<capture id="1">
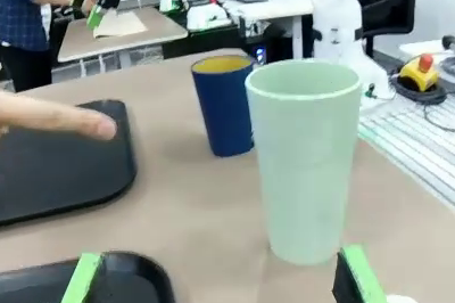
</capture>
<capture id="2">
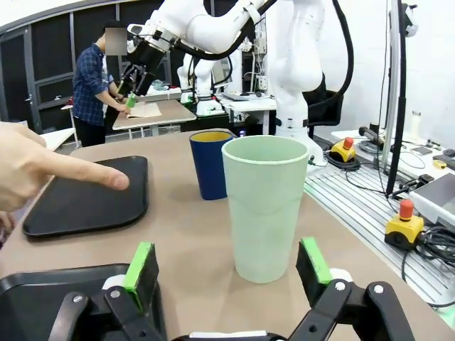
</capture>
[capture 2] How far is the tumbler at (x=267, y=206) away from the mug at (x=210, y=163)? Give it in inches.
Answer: The tumbler at (x=267, y=206) and the mug at (x=210, y=163) sit about 8.9 in from each other.
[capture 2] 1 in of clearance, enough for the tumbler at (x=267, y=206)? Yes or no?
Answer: no
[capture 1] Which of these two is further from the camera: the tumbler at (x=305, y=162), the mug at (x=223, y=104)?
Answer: Depth comparison of the tumbler at (x=305, y=162) and the mug at (x=223, y=104): the farther is the mug.
